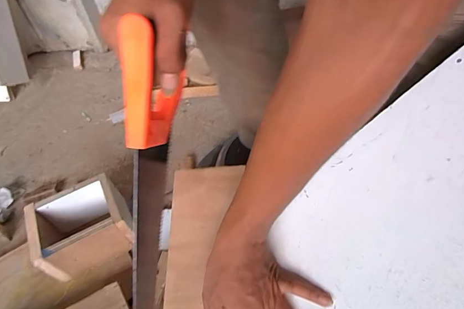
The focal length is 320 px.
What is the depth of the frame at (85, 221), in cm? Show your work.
Opposite edges: (27, 243), (130, 214)
Physical size ≈ 20.6 cm
Size in the image = √((130 − 27)² + (243 − 214)²) = 107 px
Depth = focal length × physical size ÷ size in the image = 320 × 20.6 ÷ 107 = 61.6 cm
